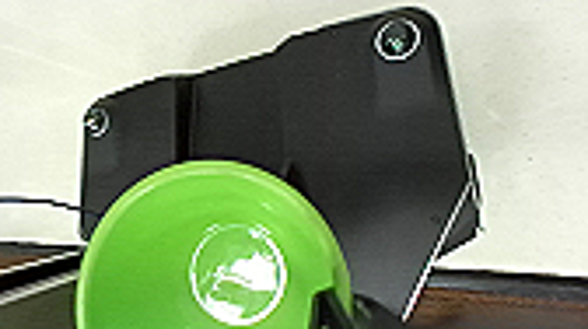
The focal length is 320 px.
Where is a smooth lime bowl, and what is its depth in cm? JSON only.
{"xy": [211, 253], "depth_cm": 17.9}
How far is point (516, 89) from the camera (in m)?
0.609
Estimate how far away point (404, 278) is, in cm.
36.7
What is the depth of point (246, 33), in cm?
82.0
